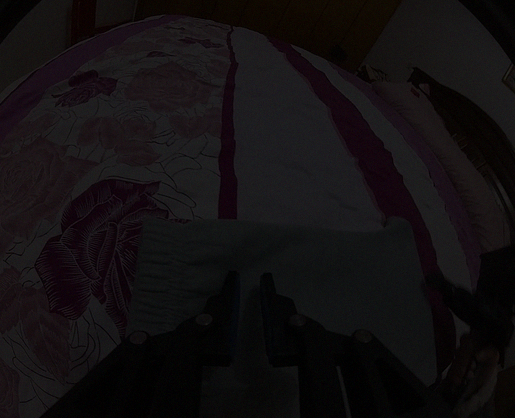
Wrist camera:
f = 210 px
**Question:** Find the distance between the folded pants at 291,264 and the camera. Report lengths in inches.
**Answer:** 6.4 inches

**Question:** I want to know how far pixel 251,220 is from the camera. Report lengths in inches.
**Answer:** 6.8 inches

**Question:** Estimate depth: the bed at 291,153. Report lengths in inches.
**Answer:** 9.9 inches

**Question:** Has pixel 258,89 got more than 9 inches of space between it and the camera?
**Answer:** Yes

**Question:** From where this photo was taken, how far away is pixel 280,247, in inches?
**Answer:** 6.5 inches

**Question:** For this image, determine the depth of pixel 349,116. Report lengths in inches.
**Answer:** 18.2 inches

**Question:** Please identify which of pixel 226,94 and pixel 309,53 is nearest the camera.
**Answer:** Pixel 226,94

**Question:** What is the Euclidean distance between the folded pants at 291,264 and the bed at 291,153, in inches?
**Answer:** 5.6 inches

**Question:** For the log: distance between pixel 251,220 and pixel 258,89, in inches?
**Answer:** 10.3 inches

